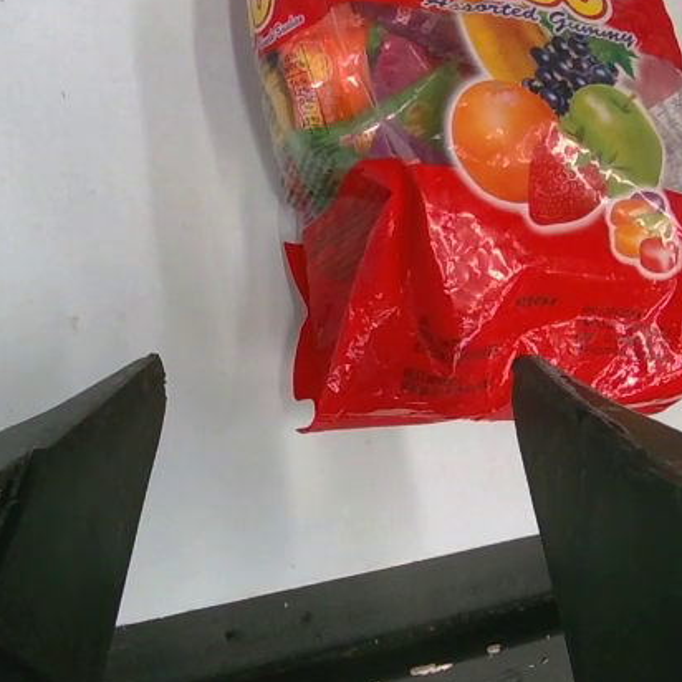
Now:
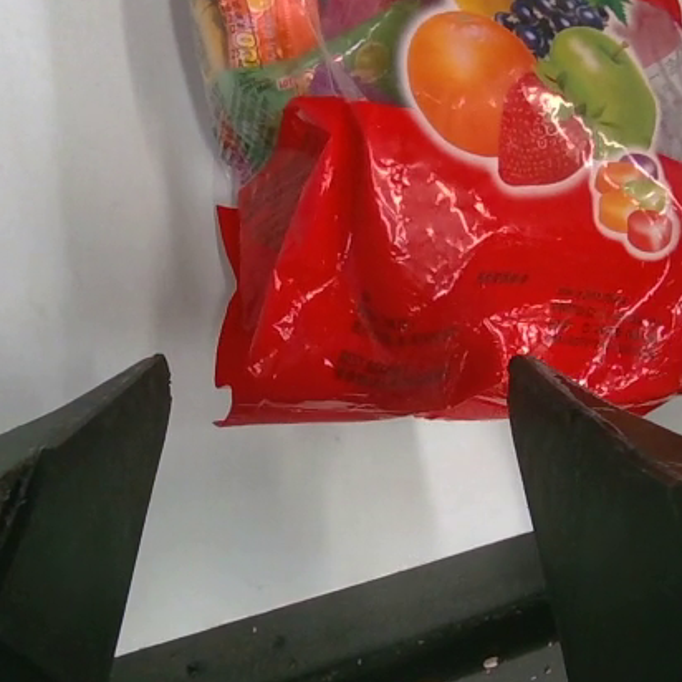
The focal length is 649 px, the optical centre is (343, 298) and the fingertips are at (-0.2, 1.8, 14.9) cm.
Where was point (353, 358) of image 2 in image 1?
[415, 373]
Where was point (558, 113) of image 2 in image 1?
[577, 161]
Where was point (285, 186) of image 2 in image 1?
[347, 228]
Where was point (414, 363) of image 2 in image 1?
[465, 375]
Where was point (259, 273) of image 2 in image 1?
[327, 301]
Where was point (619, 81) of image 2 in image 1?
[629, 129]
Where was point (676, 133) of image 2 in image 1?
[680, 166]
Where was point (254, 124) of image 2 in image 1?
[320, 177]
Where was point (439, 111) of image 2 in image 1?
[479, 168]
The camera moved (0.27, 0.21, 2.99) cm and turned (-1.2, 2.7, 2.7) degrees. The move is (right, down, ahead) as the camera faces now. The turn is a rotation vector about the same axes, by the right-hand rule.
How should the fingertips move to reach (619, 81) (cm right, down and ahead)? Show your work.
Match in image 1: (629, 129)
Lens distortion: small
Without the rotation = (629, 129) rotated by (1.2, -2.7, -2.7) degrees = (586, 105)
Parallax in x = 586 - 619 = -33 px
Pixels from centre = 586 - 343 = 243 px
Depth = (focal length · move right - pixels from centre · move ahead) / parallax = (649 · 0.27 - 243 · 2.99) / (-33) = (175.23 - 726.57) / (-33) = -551.34 / (-33) = 16.7 cm
Right of the camera = (x - centre x) · depth / focal length = (619 - 343) · 16.7 / 649 = 7.1 cm
Down from the camera = (y - centre y) · depth / focal length = (81 - 298) · 16.7 / 649 = -5.6 cm
From the fingertips = (right, down, depth) - fingertips = (7.1, -5.6, 16.7) - (-0.2, 1.8, 14.9) = (7.3, -7.4, 1.8) cm
Between the fingers? no
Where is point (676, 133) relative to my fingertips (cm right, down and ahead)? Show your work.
Match in image 1: (680, 166)
Lens distortion: small
Without the rotation = (680, 166) rotated by (1.2, -2.7, -2.7) degrees = (637, 140)
Parallax in x = 637 - 676 = -39 px
Pixels from centre = 637 - 343 = 294 px
Depth = (focal length · move right - pixels from centre · move ahead) / parallax = (649 · 0.27 - 294 · 2.99) / (-39) = (175.23 - 879.06) / (-39) = -703.83 / (-39) = 18.0 cm
Right of the camera = (x - centre x) · depth / focal length = (676 - 343) · 18.0 / 649 = 9.2 cm
Down from the camera = (y - centre y) · depth / focal length = (133 - 298) · 18.0 / 649 = -4.6 cm
From the fingertips = (right, down, depth) - fingertips = (9.2, -4.6, 18.0) - (-0.2, 1.8, 14.9) = (9.4, -6.4, 3.1) cm
Between the fingers? no
